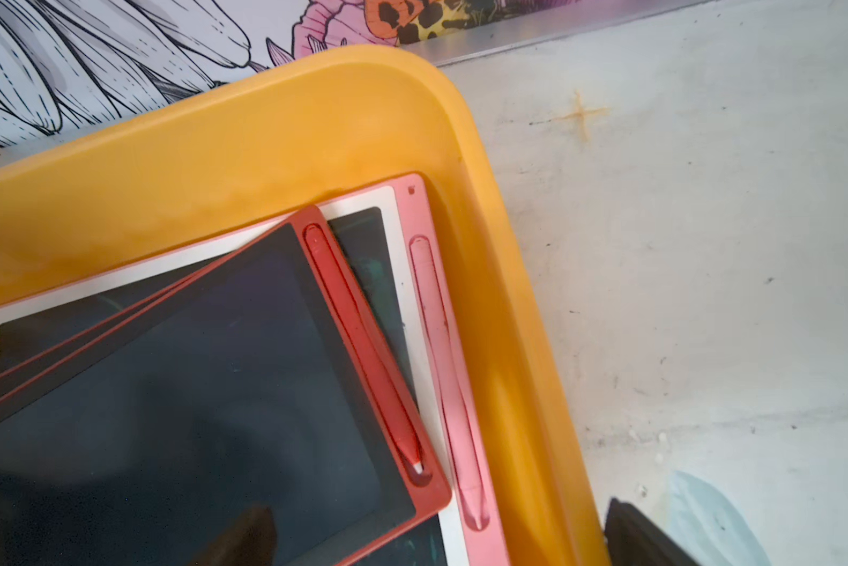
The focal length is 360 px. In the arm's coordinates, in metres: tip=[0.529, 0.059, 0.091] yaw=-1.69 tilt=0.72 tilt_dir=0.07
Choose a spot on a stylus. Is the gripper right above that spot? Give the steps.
Stylus: pixel (422, 259)
Going straight down, the gripper lands at: (464, 477)
Gap right in the picture ≈ -0.020 m
Gap up in the picture ≈ 0.092 m
Picture right, in the arm's axes = (cos(yaw), sin(yaw)) = (cos(-1.69), sin(-1.69)) = (-0.119, -0.993)
Picture up, in the arm's axes = (-sin(yaw), cos(yaw)) = (0.993, -0.119)
Move = gap right × picture right + gap up × picture up = -0.020 × (-0.119, -0.993) + 0.092 × (0.993, -0.119) = (0.094, 0.009) m
Goal = tip + move = (0.529, 0.059) + (0.094, 0.009) = (0.623, 0.068) m
Distance to move = √(0.094² + 0.009²) = 0.094 m
Lined up (within 0.02 m)? 0.094 ≥ 0.02, so no
